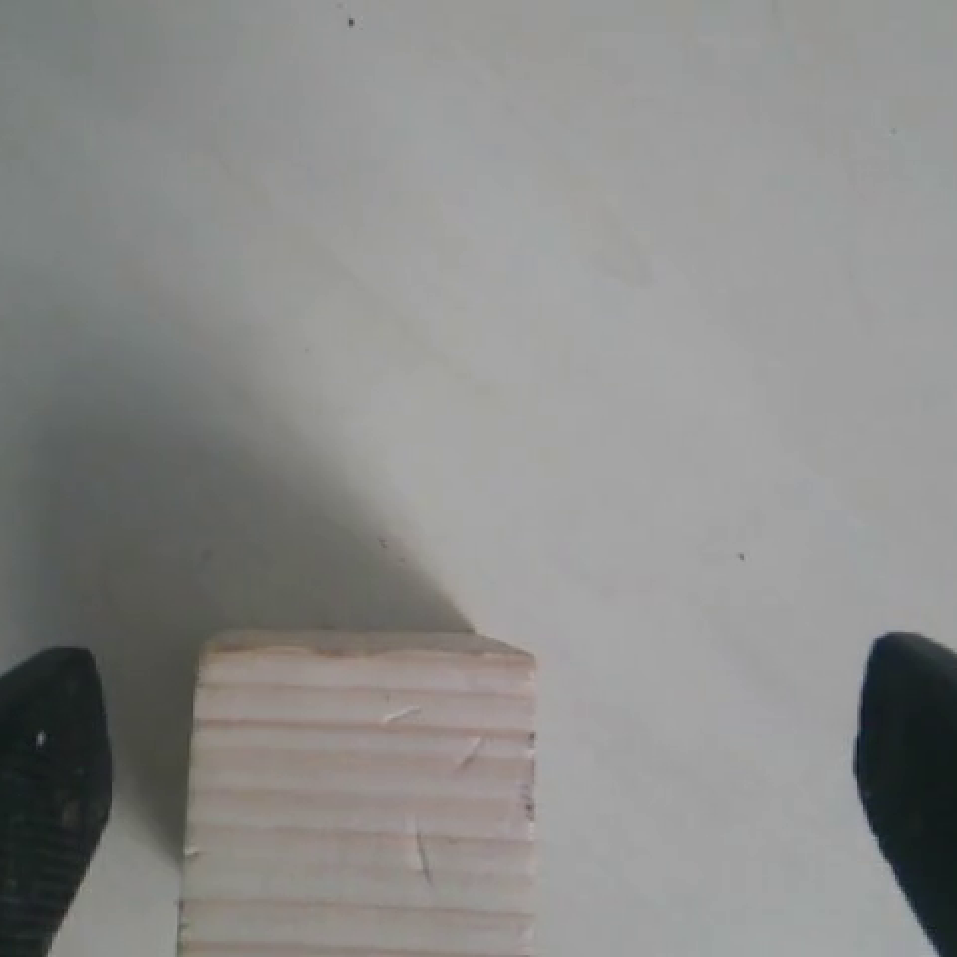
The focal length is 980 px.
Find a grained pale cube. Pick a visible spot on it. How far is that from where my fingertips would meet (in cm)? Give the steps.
Where the fingertips would meet: pixel (484, 716), depth ~ 12.0 cm
Grained pale cube: pixel (361, 812), depth ~ 14.2 cm
Forward = object depth - fingertip depth = 14.2 - 12.0 = 2.2 cm
Right of the fingertips ~ -1.7 cm
Down from the fingertips ~ 2.0 cm
Distance = sqrt(forward**2 + right**2 + down**2) = sqrt(2.2**2 + (-1.7)**2 + 2.0**2) = 3.4 cm
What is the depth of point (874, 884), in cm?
20.4
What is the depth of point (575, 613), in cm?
20.2
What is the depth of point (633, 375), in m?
0.21
